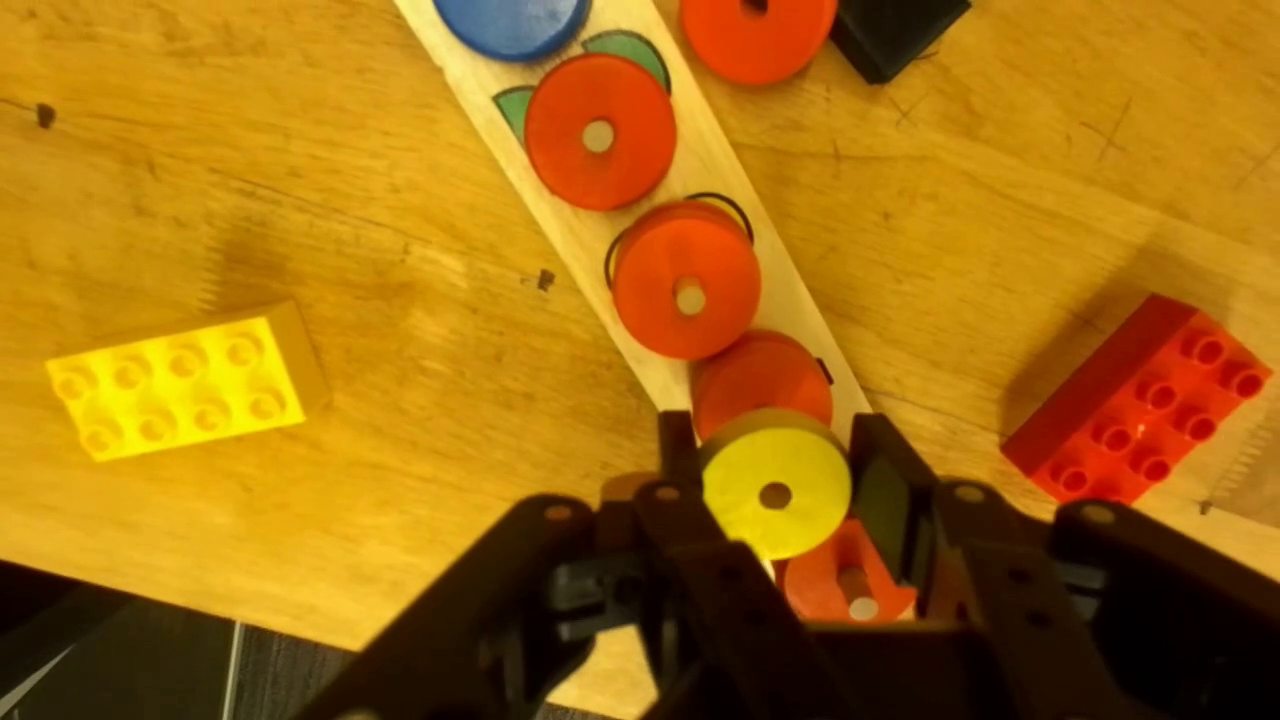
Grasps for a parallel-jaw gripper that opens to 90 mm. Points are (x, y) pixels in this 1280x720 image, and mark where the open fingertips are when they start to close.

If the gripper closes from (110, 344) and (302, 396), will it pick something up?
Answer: No

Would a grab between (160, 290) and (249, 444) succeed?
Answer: Yes

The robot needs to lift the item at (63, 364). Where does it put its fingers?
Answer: [[168, 280], [243, 453]]

